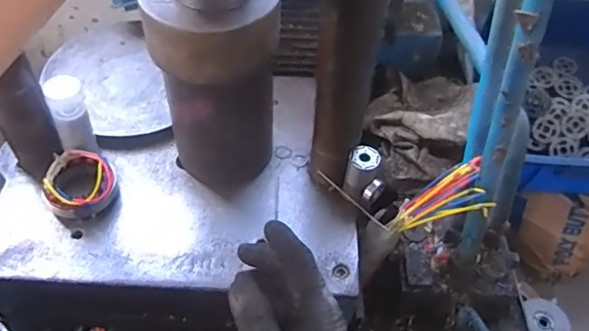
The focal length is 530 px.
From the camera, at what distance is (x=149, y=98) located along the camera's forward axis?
0.776 metres

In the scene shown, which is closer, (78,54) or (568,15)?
(78,54)

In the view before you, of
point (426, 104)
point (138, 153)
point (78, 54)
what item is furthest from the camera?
point (426, 104)

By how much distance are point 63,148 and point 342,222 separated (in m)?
0.369

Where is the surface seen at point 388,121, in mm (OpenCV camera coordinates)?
(154, -72, 860)

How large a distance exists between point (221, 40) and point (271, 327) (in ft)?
0.942

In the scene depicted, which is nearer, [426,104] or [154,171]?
[154,171]

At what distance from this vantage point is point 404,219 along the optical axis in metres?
0.703

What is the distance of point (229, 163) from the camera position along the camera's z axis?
68.9cm

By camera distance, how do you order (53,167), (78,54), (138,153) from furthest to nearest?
(78,54) → (138,153) → (53,167)

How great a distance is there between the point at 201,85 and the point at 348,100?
165mm

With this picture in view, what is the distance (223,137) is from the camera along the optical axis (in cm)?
65.6

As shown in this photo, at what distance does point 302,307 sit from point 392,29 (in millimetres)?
709

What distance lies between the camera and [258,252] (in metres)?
0.445

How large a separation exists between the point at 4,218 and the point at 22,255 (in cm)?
6.6

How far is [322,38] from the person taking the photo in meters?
0.550

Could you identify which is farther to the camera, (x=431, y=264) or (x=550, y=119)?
(x=550, y=119)

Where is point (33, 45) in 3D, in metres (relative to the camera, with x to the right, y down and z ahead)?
(-0.561, -0.258, 1.144)

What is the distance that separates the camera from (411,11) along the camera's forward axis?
1036 millimetres

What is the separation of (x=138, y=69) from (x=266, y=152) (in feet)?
0.868

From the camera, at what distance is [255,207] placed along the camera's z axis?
0.685 meters

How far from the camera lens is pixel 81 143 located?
693mm

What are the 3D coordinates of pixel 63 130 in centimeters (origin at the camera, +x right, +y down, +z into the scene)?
(-29.0, -4.4, 66.5)
